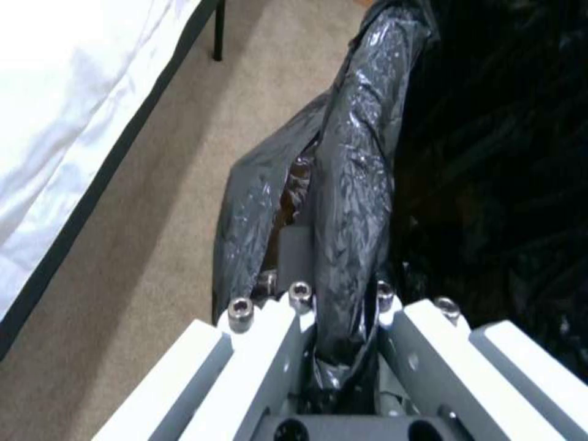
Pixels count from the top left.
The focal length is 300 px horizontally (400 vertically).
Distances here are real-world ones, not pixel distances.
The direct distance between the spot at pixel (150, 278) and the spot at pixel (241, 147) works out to 12.8 inches.
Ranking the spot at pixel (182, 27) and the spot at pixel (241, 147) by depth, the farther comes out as the spot at pixel (241, 147).
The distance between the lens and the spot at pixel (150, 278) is 22.0 inches.
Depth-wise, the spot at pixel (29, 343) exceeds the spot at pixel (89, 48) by 9.7 inches.
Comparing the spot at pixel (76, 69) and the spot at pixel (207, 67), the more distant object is the spot at pixel (207, 67).
